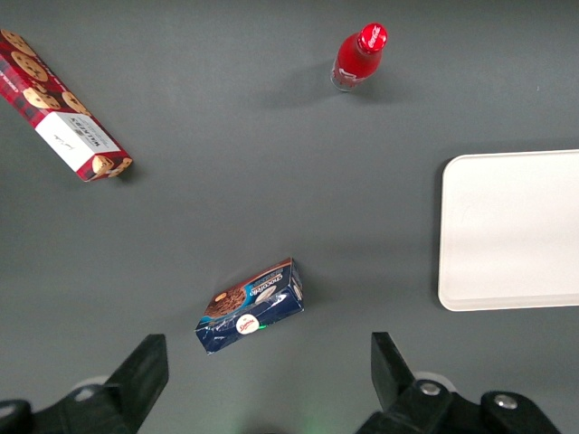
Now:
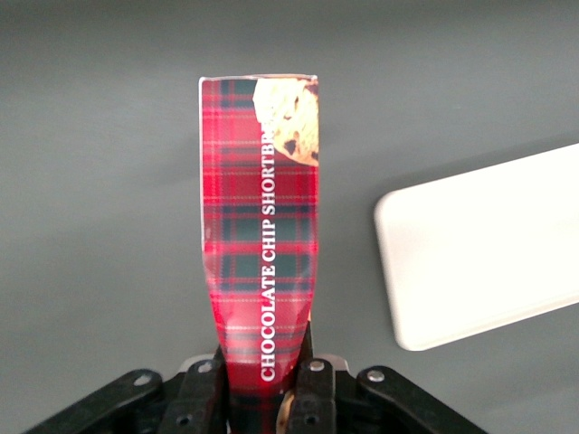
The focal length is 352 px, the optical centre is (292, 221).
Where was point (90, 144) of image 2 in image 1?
[197, 49]
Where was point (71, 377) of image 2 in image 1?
[133, 242]
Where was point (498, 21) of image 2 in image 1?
out of view
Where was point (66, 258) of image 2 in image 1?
[154, 139]
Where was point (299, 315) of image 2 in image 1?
moved
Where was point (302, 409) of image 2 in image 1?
on the gripper
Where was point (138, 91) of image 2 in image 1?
[245, 13]
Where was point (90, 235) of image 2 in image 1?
[178, 125]
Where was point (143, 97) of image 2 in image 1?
[248, 18]
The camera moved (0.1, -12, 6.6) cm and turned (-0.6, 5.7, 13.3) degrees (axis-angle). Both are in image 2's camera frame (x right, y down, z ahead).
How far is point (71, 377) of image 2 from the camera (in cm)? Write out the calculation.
Match in image 1: (133, 242)
Lens distortion: small
Without the rotation = (133, 242) rotated by (0.6, -5.7, -13.3) degrees = (99, 281)
Shift in y = 281 - 377 = -96 px
Pixels from centre = 281 - 221 = 60 px
Depth = (focal length × move down - pixels from centre × move ahead) / shift = (352 × (-12) - 60 × 6.6) / (-96) = (-4224 - 396) / (-96) = -4620 / (-96) = 48.1 cm
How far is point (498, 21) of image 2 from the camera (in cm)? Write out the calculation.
Match in image 1: out of view, so can't triangulate
Depth by eye ≈ 48.1 cm
